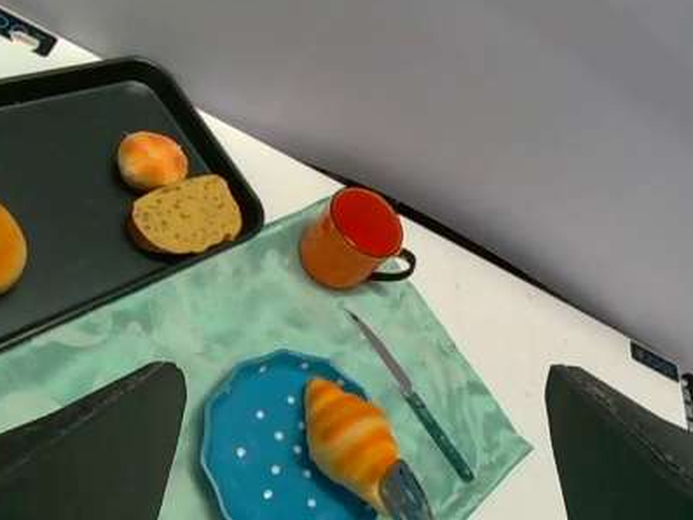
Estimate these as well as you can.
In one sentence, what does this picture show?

It shows a tabletop set with bread on a dark tray, a mug, a knife and a croissant on a plate, seen from between two gripper fingers.

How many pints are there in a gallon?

Eight pints

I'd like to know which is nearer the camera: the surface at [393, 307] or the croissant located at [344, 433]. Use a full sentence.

Looking at the surface at [393, 307] and the croissant located at [344, 433], what sits nearer the lens is the croissant located at [344, 433].

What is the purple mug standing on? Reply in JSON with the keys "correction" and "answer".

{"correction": "The mug is orange, not purple.", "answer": "It is standing on a green patterned mat."}

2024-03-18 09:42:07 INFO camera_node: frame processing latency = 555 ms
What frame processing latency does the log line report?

The reported frame processing latency is 555 ms.

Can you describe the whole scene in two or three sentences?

A white table holds a dark baking tray with bread items on it, next to a green patterned mat. On the mat are an orange mug, a knife with a green handle, and a blue polka-dot plate with a croissant. Dark gripper fingers show at the lower left and right edges, and a plain grey surface fills the background.

